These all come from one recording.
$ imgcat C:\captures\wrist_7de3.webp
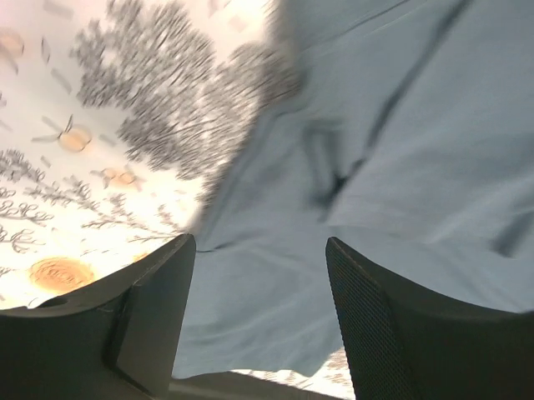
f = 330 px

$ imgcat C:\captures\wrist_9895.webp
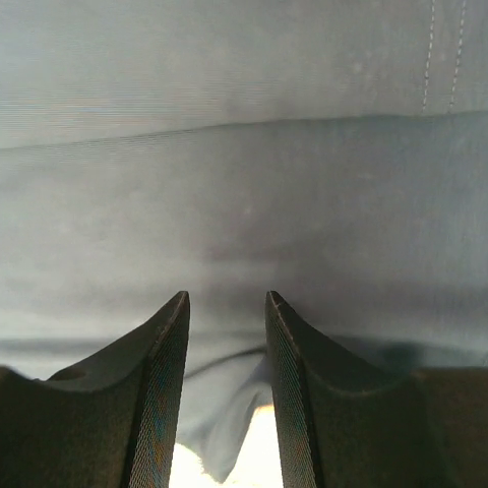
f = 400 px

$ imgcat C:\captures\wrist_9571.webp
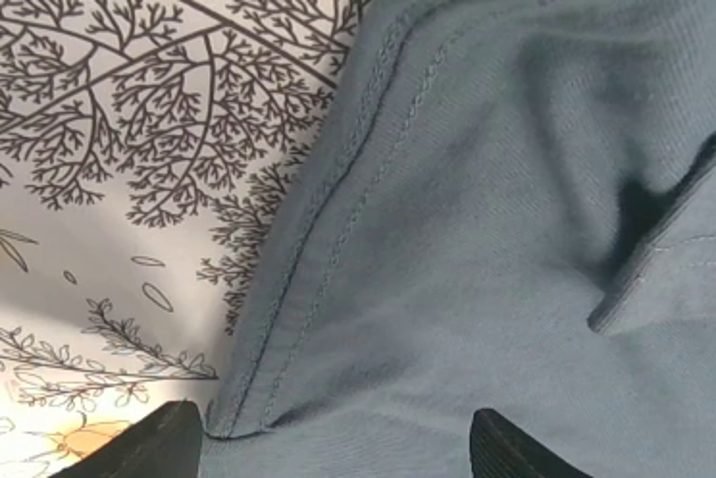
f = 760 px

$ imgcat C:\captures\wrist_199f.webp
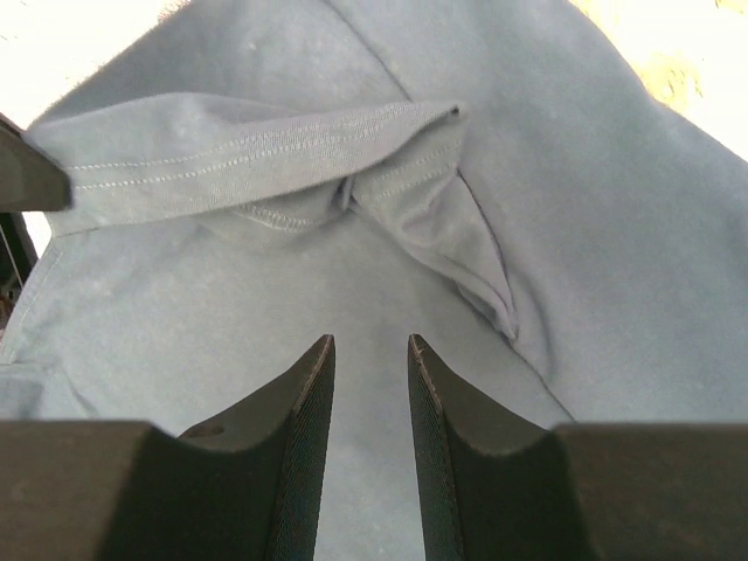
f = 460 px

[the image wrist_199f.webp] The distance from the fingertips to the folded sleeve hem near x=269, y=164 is 6.9 centimetres.
